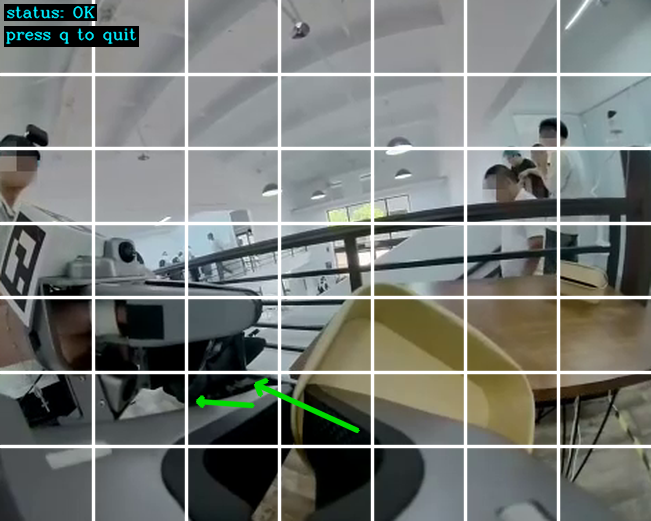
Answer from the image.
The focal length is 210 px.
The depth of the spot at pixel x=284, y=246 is one hundred sixteen centimetres.
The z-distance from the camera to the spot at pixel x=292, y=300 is one hundred twenty-seven centimetres.
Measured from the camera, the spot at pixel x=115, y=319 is eight centimetres away.
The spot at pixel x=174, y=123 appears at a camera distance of two hundred ninety-three centimetres.
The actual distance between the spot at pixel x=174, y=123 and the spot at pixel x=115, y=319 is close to four hundred sixty centimetres.
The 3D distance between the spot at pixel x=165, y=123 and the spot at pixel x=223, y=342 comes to four hundred nine centimetres.
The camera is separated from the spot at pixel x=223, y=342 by ninety-six centimetres.
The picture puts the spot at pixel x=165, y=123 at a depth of two hundred seventy-eight centimetres.
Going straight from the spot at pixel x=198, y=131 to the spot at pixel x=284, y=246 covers four hundred nine centimetres.
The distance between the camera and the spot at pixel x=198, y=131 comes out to three hundred forty-five centimetres.
